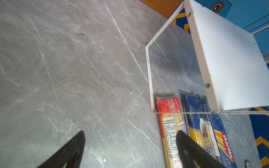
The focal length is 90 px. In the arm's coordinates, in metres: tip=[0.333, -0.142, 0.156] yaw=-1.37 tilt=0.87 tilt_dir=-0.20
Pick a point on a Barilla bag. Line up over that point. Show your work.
Barilla bag: at (224, 142)
Spot straight below the gripper: (105, 124)
Error right in the picture ≈ 0.370 m
Error up in the picture ≈ -0.061 m
Picture right, in the arm's axes = (cos(yaw), sin(yaw)) = (cos(-1.37), sin(-1.37)) = (0.199, -0.980)
Picture up, in the arm's axes = (-sin(yaw), cos(yaw)) = (0.980, 0.199)
Move = error right * picture right + error up * picture up = 0.370 * (0.199, -0.980) + (-0.061) * (0.980, 0.199) = (0.014, -0.375) m
New position = tip + move = (0.333, -0.142) + (0.014, -0.375) = (0.347, -0.517) m
Distance to move = sqrt(0.014^2 + (-0.375)^2) = 0.375 m
Lined up already (within 0.02 m)? 0.375 >= 0.02, so no
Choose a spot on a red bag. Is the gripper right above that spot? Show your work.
Red bag: at (170, 123)
Spot straight below the gripper: (105, 124)
Error right in the picture ≈ 0.165 m
Error up in the picture ≈ -0.003 m
Picture right, in the arm's axes = (cos(yaw), sin(yaw)) = (cos(-1.37), sin(-1.37)) = (0.199, -0.980)
Picture up, in the arm's axes = (-sin(yaw), cos(yaw)) = (0.980, 0.199)
Move = error right * picture right + error up * picture up = 0.165 * (0.199, -0.980) + (-0.003) * (0.980, 0.199) = (0.030, -0.162) m
New position = tip + move = (0.333, -0.142) + (0.030, -0.162) = (0.363, -0.304) m
Distance to move = sqrt(0.030^2 + (-0.162)^2) = 0.165 m
Lined up (within 0.02 m)? 0.165 >= 0.02, so no
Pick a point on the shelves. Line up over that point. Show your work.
Shelves: at (232, 65)
Spot straight below the gripper: (105, 124)
Error right in the picture ≈ 0.202 m
Error up in the picture ≈ 0.104 m
Picture right, in the arm's axes = (cos(yaw), sin(yaw)) = (cos(-1.37), sin(-1.37)) = (0.199, -0.980)
Picture up, in the arm's axes = (-sin(yaw), cos(yaw)) = (0.980, 0.199)
Move = error right * picture right + error up * picture up = 0.202 * (0.199, -0.980) + 0.104 * (0.980, 0.199) = (0.142, -0.177) m
New position = tip + move = (0.333, -0.142) + (0.142, -0.177) = (0.475, -0.319) m
Distance to move = sqrt(0.142^2 + (-0.177)^2) = 0.227 m
Lined up already (within 0.02 m)? 0.227 >= 0.02, so no
